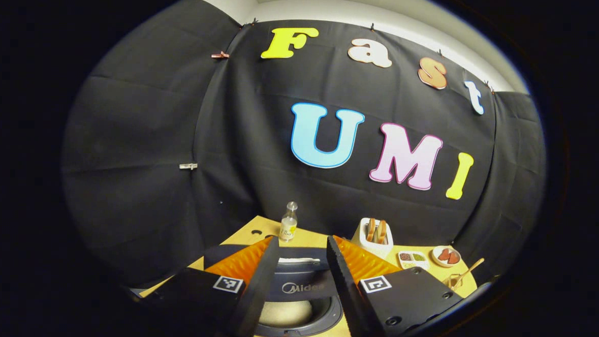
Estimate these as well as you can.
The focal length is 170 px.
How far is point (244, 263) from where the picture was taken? 95 mm
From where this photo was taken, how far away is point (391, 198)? 661 mm
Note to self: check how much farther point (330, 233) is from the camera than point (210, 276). 693 mm
